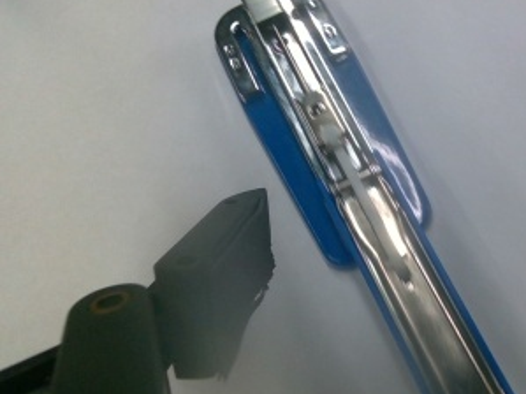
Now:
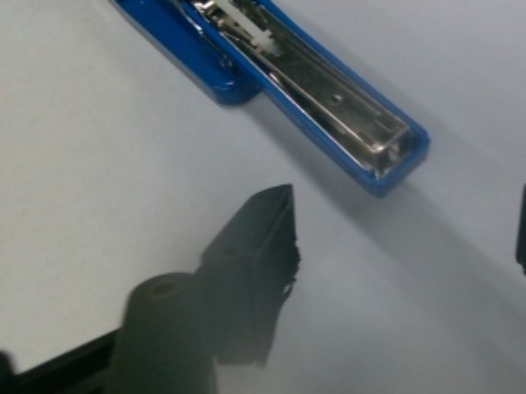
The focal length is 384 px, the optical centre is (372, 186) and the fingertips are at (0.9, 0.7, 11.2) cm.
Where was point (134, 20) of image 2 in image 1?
[256, 128]
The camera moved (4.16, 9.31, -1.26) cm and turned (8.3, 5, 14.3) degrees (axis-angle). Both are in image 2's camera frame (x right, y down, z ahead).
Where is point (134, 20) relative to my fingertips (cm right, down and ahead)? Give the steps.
Match in image 1: (256, 128)
Lens distortion: small
Corrected for the turn = (256, 128) rotated by (-8.3, -5, -14.3) degrees = (215, 218)
Disparity in y = 218 - 20 = 198 px
Pixels from centre = 218 - 186 = 32 px
Depth = (focal length * move down - pixels from centre * move ahead) / disparity = (384 * 9.31 - 32 * (-1.26)) / 198 = (3575.04 - (-40.32)) / 198 = 3615.36 / 198 = 18.3 cm
Right of the camera ~ -11.5 cm
Down from the camera ~ -8.0 cm
Offset = (right, down, depth) - fingertips = (-11.5, -8.0, 18.3) - (0.9, 0.7, 11.2) = (-12.4, -8.7, 7.1) cm
Would closing now pinch that exact spot? no
